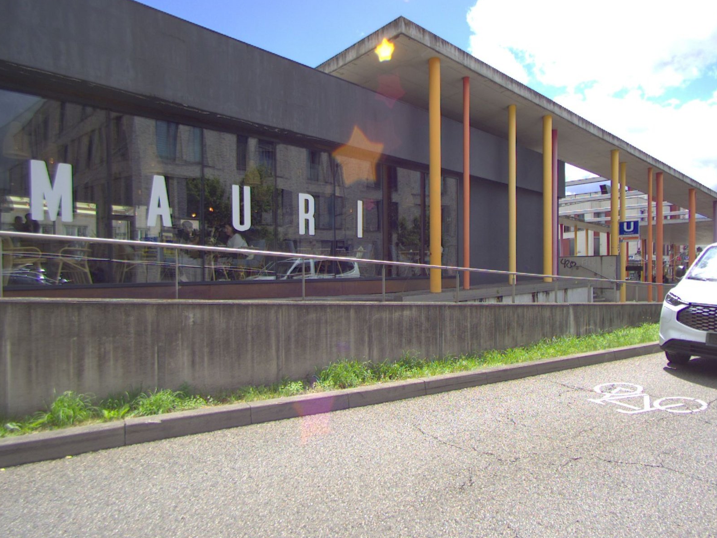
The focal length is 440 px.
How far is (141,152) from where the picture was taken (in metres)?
8.72

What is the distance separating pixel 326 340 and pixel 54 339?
108 inches

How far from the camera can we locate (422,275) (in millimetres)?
12189

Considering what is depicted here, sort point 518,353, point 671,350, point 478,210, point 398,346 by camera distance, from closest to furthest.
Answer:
point 398,346 < point 518,353 < point 671,350 < point 478,210

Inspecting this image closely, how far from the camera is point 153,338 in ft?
14.3

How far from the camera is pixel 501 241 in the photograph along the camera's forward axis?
49.2 feet

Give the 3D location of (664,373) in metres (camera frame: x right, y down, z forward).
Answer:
(4.24, 1.40, 6.18)

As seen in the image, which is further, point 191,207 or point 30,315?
point 191,207

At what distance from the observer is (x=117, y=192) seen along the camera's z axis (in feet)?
47.8

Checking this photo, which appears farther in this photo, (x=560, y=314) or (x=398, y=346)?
(x=560, y=314)

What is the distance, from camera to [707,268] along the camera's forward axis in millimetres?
7906

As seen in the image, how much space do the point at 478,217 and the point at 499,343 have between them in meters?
7.57

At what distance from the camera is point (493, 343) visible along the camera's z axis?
23.6 ft

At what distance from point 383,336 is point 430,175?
618 centimetres

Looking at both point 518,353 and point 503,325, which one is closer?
point 518,353

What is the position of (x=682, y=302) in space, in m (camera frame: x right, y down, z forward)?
(4.66, 0.47, 6.42)

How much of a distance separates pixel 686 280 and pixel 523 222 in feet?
31.2

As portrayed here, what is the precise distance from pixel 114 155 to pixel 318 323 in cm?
812

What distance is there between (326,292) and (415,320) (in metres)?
4.09

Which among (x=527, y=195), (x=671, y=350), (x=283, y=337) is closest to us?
(x=283, y=337)

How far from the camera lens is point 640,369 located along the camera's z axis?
6324 millimetres

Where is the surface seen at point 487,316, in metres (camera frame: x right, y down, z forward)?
(2.06, 0.72, 7.08)

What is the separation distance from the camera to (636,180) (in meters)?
25.2
